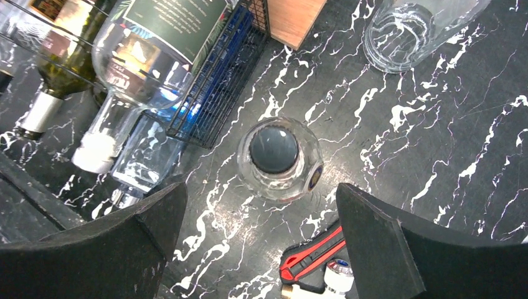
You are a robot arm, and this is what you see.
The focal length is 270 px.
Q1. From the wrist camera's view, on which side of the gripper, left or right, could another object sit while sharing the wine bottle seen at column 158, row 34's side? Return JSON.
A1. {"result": "left"}

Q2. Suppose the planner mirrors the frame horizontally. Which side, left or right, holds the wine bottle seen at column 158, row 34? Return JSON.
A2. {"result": "right"}

